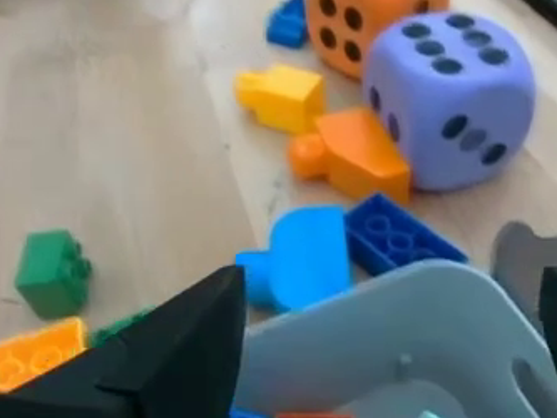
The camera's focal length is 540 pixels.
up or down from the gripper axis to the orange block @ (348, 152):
Down
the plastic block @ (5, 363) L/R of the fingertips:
Left
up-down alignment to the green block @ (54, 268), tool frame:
6.6cm down
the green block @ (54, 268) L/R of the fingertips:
Left
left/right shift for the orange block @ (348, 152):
0.9cm to the left
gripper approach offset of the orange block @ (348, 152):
20.3cm
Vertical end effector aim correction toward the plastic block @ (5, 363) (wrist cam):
Down
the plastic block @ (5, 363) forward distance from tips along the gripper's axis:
9.4cm
